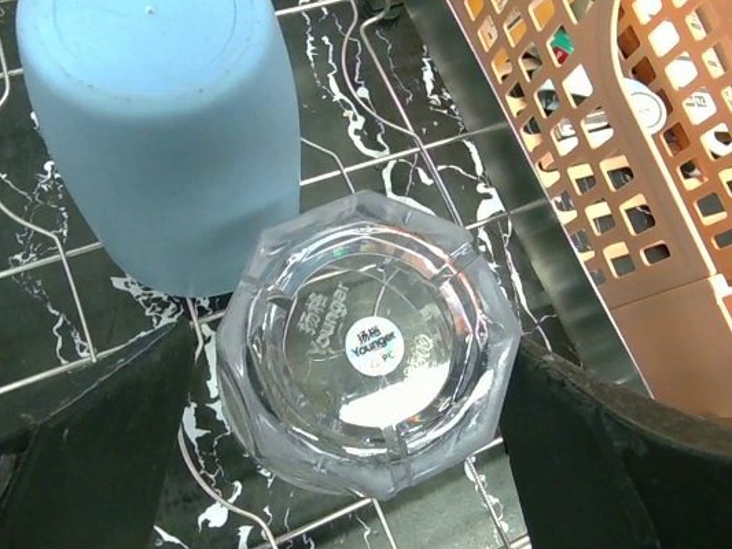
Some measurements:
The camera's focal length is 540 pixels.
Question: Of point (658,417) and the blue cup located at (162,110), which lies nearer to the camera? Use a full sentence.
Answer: Between point (658,417) and the blue cup located at (162,110), the one more in the foreground is point (658,417).

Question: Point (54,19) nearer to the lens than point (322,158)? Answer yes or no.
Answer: yes

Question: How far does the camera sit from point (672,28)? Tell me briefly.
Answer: Looking through the camera, point (672,28) is about 279 mm away.

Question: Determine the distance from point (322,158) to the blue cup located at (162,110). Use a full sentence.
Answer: The distance from point (322,158) to the blue cup located at (162,110) is 174 mm.

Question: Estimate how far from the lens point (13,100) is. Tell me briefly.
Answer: The depth of point (13,100) is 253 mm.

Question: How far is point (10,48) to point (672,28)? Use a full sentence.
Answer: The actual distance between point (10,48) and point (672,28) is close to 338 mm.

